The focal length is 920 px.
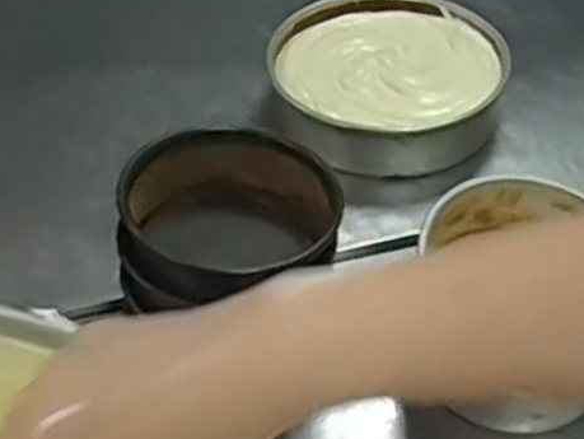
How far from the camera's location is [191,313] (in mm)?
329

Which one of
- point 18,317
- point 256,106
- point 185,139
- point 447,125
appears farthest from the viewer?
point 256,106

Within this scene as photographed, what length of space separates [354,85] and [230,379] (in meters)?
0.720

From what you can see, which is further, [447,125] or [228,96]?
[228,96]

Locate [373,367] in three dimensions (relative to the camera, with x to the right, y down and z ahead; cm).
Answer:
(2.7, 4.8, 29.9)

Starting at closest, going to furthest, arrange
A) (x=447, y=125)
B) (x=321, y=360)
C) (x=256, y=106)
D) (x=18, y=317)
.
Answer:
(x=321, y=360) → (x=18, y=317) → (x=447, y=125) → (x=256, y=106)

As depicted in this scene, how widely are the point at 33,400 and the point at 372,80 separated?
0.725 metres

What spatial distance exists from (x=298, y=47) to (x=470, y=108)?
21.8cm

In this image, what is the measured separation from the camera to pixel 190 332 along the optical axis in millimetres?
320

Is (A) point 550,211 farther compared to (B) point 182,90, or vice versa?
(B) point 182,90

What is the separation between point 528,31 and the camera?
1.175 metres

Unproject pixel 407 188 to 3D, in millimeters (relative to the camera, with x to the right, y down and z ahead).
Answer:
(122, -32, 962)

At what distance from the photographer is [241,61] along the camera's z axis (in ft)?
3.721

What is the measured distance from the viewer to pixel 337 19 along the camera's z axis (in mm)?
1067

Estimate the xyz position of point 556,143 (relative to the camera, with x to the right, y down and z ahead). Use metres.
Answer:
(0.296, -0.085, 1.005)

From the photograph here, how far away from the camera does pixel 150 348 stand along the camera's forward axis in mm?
323

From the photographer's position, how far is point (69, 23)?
1.283 metres

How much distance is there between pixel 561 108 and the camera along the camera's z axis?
1.051 m

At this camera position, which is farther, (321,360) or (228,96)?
(228,96)

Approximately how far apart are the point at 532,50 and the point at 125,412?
943 millimetres

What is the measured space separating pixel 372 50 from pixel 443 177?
0.601 ft

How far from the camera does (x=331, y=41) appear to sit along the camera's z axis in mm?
1044

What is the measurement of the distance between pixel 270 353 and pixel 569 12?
99.9 cm
